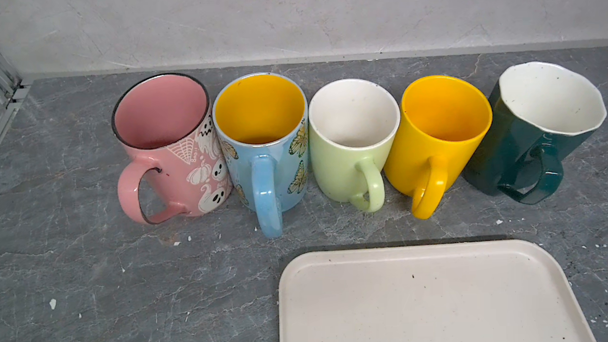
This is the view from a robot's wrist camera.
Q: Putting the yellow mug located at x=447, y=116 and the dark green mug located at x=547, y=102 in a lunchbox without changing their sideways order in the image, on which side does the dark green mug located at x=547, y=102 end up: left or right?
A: Right.
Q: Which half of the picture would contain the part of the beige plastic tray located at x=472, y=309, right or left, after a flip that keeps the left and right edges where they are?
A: Right.
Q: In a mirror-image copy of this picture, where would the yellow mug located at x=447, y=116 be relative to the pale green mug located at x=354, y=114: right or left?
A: Left.
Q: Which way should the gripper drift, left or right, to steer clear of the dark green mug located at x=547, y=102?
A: Left.
